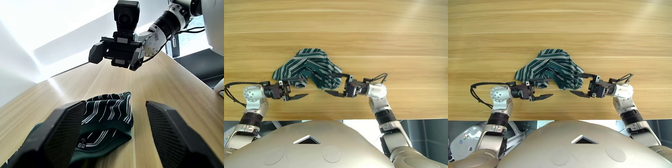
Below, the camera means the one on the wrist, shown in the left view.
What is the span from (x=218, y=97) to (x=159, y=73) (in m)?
0.15

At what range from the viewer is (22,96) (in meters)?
0.66

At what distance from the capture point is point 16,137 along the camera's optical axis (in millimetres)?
288

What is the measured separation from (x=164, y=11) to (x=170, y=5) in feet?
0.06

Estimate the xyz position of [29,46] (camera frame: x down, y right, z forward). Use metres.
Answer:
(-0.355, -0.670, 0.843)

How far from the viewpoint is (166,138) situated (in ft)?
0.21

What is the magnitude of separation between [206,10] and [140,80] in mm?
193

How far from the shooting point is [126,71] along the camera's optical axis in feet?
1.32

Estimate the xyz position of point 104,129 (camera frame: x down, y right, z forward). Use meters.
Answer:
(0.066, -0.016, 0.182)

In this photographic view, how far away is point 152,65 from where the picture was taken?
0.36 metres

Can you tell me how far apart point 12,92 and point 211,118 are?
3.287ft

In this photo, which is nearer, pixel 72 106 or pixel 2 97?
pixel 72 106

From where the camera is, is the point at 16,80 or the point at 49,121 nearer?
the point at 49,121

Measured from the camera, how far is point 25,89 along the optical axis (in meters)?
0.79

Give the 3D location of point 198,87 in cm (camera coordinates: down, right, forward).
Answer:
(-0.7, 16.1, 20.2)

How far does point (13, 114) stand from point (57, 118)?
55.6cm

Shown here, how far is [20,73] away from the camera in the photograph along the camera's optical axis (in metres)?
0.78

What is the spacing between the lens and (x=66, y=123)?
0.222 feet

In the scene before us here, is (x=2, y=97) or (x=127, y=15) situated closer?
(x=127, y=15)

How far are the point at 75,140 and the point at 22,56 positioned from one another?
3.423ft

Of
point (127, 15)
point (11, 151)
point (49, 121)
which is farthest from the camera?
point (11, 151)

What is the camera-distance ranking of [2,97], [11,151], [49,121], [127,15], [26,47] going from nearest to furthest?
[49,121] < [127,15] < [11,151] < [2,97] < [26,47]

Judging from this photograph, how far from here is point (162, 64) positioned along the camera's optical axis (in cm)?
33.4
